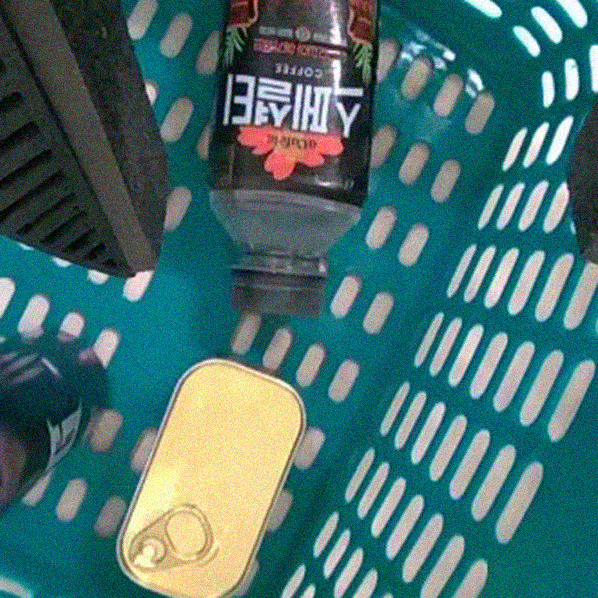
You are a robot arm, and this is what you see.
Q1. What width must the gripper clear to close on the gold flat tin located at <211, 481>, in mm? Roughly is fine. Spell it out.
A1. Fifty-six millimetres

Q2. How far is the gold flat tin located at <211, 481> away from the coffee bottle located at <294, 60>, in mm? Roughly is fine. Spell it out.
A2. One hundred seventy-one millimetres

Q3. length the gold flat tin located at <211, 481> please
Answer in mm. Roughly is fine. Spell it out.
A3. One hundred two millimetres

